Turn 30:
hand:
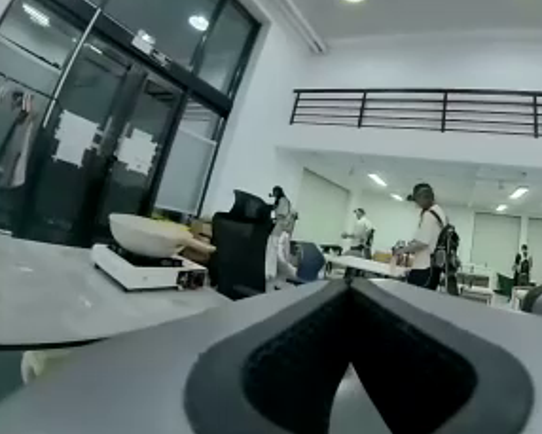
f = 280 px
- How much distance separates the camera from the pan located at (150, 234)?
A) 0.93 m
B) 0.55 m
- A) 0.93 m
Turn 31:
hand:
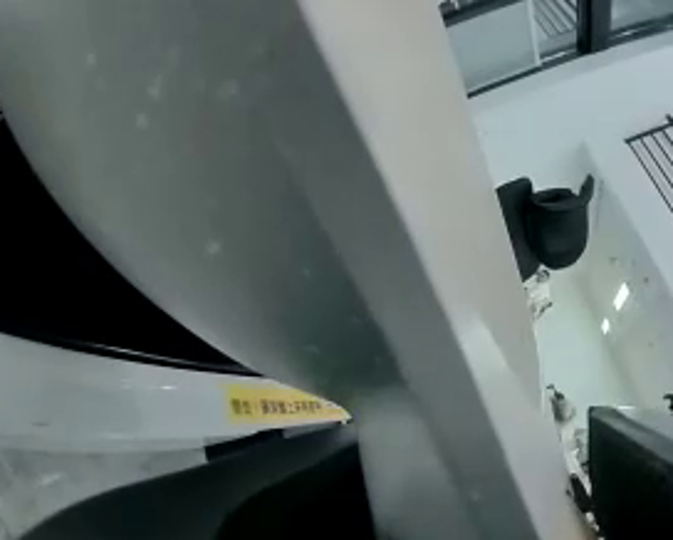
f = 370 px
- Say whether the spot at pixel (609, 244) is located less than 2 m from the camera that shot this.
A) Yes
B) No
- B) No
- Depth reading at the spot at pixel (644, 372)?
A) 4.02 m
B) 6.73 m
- A) 4.02 m
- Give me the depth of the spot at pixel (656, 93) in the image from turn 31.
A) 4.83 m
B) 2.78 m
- B) 2.78 m
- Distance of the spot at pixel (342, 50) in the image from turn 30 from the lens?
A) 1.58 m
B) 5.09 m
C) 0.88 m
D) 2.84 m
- B) 5.09 m
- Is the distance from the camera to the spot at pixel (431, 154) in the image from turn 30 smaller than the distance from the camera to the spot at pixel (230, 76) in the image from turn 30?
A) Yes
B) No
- A) Yes
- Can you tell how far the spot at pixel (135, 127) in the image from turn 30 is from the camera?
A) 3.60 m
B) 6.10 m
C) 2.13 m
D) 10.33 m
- A) 3.60 m
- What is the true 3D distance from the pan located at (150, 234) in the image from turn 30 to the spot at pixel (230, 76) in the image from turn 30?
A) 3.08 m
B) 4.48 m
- B) 4.48 m
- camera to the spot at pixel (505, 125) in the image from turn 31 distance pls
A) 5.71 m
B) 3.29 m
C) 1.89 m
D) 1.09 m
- B) 3.29 m
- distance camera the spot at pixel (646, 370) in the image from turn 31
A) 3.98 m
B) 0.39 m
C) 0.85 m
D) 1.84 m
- A) 3.98 m
